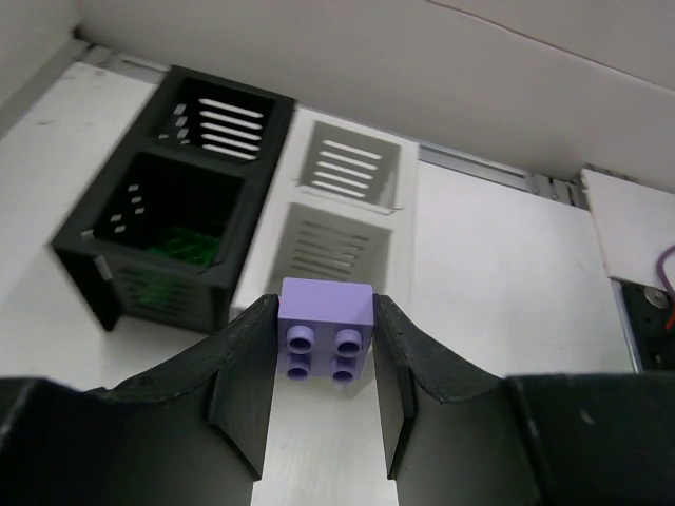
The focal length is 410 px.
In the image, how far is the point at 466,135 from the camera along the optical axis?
601 mm

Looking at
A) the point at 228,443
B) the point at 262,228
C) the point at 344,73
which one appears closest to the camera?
the point at 228,443

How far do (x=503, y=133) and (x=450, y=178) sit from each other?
12.9 centimetres

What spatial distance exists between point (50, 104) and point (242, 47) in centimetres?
23.9

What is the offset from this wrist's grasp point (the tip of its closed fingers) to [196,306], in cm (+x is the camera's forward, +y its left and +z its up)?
(14.3, 9.6, -1.7)

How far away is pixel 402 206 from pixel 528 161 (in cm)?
40.7

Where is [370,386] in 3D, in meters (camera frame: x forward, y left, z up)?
(0.367, -0.027, -0.114)

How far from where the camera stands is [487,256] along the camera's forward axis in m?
0.481

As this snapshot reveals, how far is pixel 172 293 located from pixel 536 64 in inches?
19.73

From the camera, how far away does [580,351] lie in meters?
0.439

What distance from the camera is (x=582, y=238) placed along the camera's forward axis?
0.536m

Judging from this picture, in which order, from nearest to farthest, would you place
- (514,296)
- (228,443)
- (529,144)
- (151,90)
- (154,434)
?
(154,434) → (228,443) → (514,296) → (151,90) → (529,144)

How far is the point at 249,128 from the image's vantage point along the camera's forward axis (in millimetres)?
365

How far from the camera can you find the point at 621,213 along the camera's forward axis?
0.573 metres

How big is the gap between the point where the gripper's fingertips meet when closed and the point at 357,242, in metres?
0.168

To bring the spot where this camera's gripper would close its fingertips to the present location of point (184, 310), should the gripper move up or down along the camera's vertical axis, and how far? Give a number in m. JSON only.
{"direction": "down", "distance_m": 0.022}

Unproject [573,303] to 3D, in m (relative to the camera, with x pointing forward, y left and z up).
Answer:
(0.473, -0.269, -0.051)

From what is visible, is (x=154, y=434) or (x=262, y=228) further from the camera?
(x=262, y=228)

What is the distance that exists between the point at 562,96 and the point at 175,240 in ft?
1.675

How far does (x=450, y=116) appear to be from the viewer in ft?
1.905

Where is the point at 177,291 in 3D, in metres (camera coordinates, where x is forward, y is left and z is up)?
(0.275, 0.109, -0.022)

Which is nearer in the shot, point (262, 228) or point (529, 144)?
point (262, 228)

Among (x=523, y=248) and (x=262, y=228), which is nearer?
(x=262, y=228)

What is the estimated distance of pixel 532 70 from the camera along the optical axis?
1.688 feet

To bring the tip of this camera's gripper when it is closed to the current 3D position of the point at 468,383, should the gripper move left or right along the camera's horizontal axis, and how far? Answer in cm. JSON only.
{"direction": "right", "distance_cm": 2.8}

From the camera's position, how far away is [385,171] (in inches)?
14.49

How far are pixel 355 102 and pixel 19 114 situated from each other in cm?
40.0
